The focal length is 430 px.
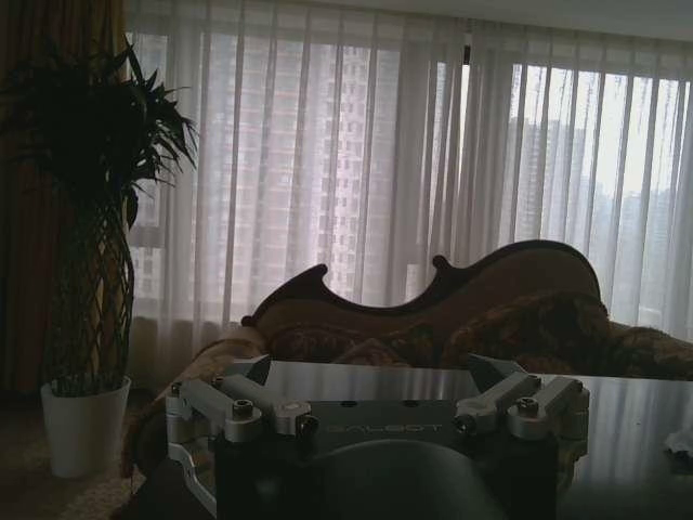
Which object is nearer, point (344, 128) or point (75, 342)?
point (75, 342)

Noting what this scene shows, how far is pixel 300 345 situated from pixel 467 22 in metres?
2.161

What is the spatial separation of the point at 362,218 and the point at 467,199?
65.2 cm

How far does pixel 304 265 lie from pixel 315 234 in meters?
0.196

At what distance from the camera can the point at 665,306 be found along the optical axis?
8.886 ft

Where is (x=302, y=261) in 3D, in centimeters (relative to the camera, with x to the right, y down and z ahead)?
(-26.5, -2.4, 252.0)

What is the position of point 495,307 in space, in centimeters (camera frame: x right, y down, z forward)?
(64.3, 18.0, 185.5)

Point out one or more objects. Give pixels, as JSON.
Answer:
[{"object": "wad", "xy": [680, 440]}]

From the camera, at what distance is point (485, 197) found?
102.74 inches

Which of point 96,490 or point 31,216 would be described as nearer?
point 96,490

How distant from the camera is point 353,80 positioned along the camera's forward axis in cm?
248.3

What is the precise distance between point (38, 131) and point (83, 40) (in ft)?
3.021

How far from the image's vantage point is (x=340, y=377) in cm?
65.0

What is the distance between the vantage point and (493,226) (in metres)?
2.626

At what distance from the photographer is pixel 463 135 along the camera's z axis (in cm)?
257.7

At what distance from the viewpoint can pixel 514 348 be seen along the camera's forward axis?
5.632 feet

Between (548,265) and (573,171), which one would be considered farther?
(573,171)

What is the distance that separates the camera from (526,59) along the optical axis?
8.474 ft
